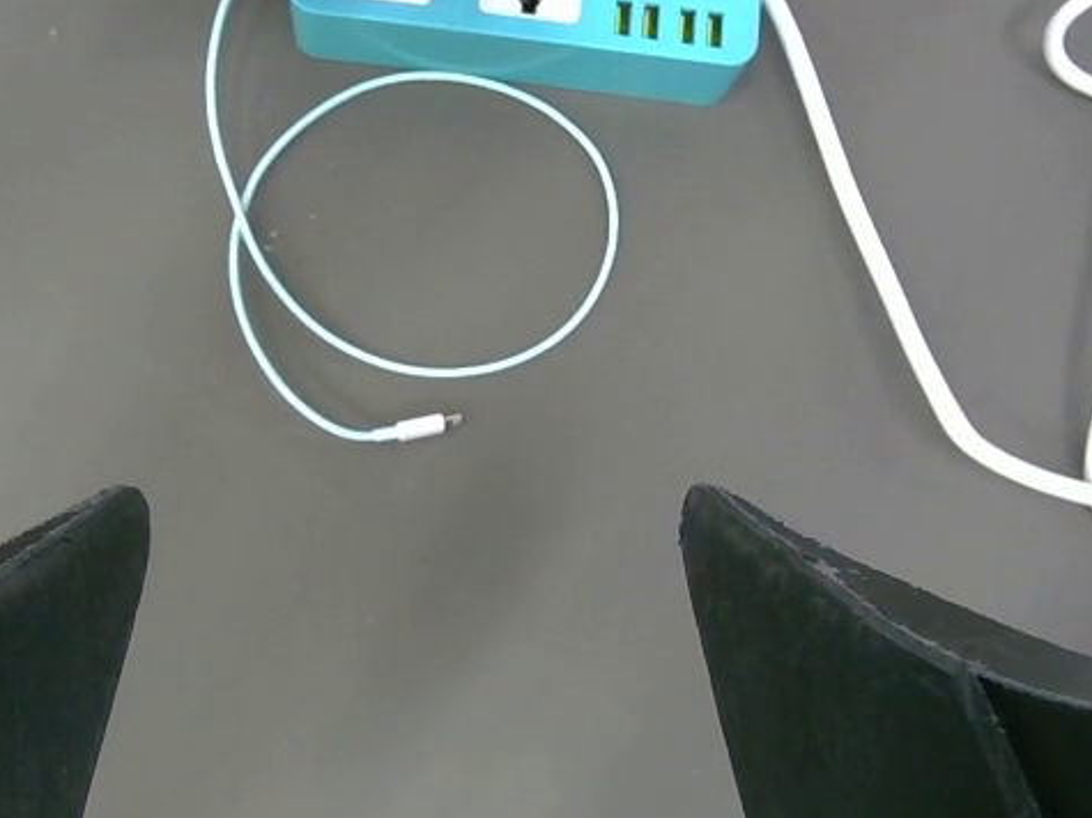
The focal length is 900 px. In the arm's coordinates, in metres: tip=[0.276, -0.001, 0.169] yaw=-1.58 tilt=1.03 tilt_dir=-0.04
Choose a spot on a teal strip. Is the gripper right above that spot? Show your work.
Teal strip: at (619, 3)
Spot straight below the gripper: (387, 523)
Error right in the picture ~ 0.074 m
Error up in the picture ~ 0.172 m
Picture right, in the arm's axes = (cos(yaw), sin(yaw)) = (cos(-1.58), sin(-1.58)) = (-0.009, -1.000)
Picture up, in the arm's axes = (-sin(yaw), cos(yaw)) = (1.000, -0.009)
Move = error right * picture right + error up * picture up = 0.074 * (-0.009, -1.000) + 0.172 * (1.000, -0.009) = (0.171, -0.076) m
Target = tip + move = (0.276, -0.001) + (0.171, -0.076) = (0.447, -0.077) m
Length of the move = sqrt(0.171**2 + (-0.076)**2) = 0.187 m
Lined up (within 0.02 m)? 0.187 >= 0.02, so no
